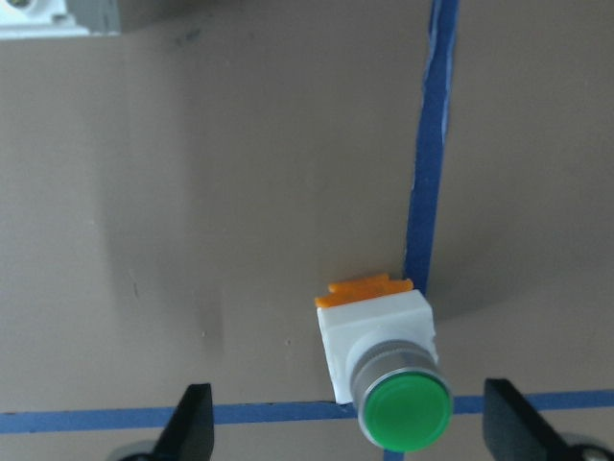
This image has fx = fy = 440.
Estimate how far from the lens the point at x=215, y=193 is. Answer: 15.9 cm
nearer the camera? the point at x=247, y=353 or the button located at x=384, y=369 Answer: the button located at x=384, y=369
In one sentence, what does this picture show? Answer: Two dark gripper fingers are at the bottom edge, on either side of a white block with a metal collar, a round green top and an orange part, on a grey-brown surface marked with blue lines, with part of another pale object at the top left.
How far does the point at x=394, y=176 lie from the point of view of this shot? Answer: 16.4 cm
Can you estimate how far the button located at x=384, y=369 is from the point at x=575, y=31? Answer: 13.6 cm
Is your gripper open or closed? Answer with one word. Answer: Open
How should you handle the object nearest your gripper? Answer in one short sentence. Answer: Grip it gently by its sides and avoid pressing on its top.
